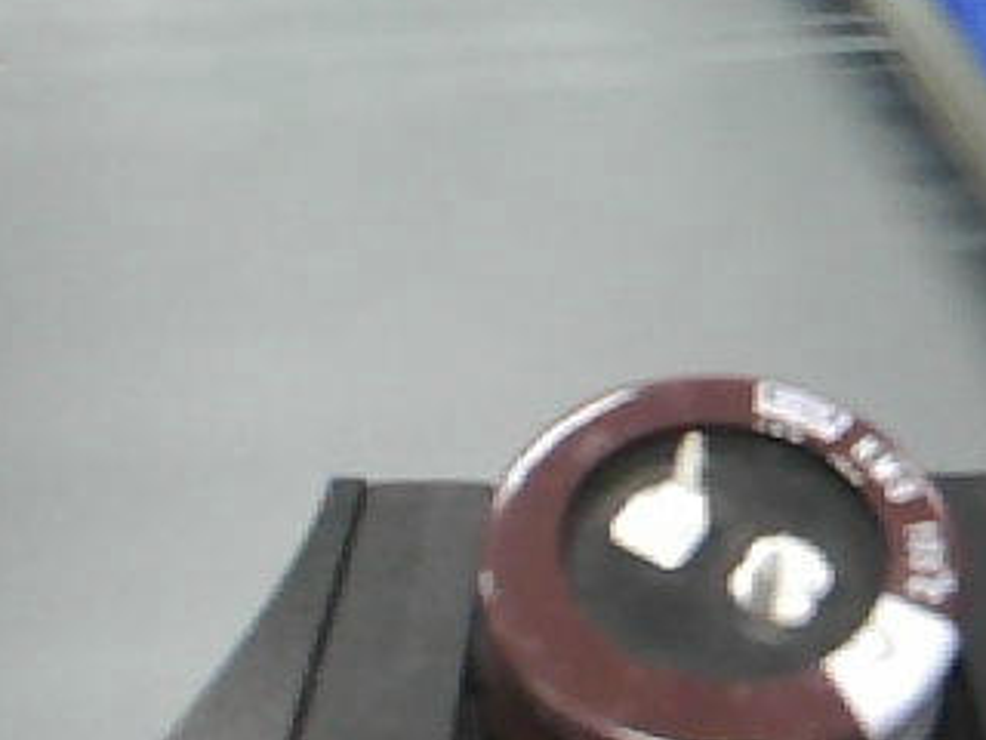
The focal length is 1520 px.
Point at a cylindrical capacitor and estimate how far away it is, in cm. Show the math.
Pixel: (719, 565)
Opposite edges: (485, 672), (947, 672)
Apparent size = 947 - 485 = 462 px
Real size ~ 2.9 cm
Depth = focal length * real size / apparent size = 1520 * 2.9 / 462 = 9.5 cm
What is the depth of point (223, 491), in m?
1.509
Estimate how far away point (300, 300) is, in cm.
174.9
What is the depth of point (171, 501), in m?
1.498
